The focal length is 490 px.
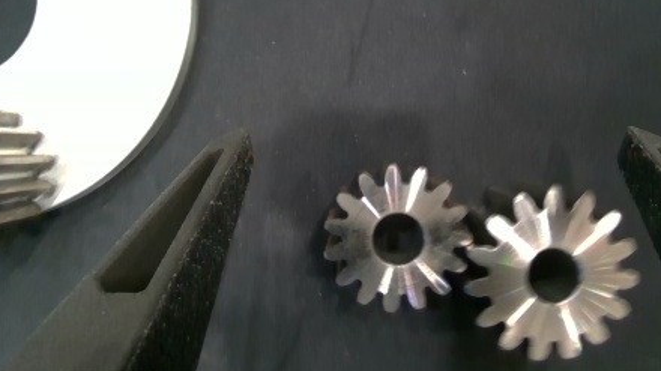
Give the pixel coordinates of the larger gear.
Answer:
[552, 269]

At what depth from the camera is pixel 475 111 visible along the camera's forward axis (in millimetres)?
158

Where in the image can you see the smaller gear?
(397, 239)

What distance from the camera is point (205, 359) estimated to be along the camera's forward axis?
171 millimetres

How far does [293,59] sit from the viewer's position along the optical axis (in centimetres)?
16.0

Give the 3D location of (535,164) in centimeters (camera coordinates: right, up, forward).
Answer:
(7.0, 0.7, 15.9)

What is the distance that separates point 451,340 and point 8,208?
0.141 m

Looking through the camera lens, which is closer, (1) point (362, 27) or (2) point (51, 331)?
(2) point (51, 331)

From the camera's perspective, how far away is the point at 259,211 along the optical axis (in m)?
0.165

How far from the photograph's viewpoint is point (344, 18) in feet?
0.517

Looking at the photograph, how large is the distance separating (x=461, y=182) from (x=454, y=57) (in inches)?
1.64

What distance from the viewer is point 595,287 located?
0.431ft

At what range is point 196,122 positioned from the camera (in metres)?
0.163

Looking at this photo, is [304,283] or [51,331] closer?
[51,331]

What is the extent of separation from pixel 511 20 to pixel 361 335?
11.8 centimetres

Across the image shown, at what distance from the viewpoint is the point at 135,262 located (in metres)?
0.089

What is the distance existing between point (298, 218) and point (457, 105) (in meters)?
0.065

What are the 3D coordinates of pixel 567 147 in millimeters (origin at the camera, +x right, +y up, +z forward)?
(81, 13, 157)

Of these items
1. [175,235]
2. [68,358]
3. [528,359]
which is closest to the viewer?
[68,358]
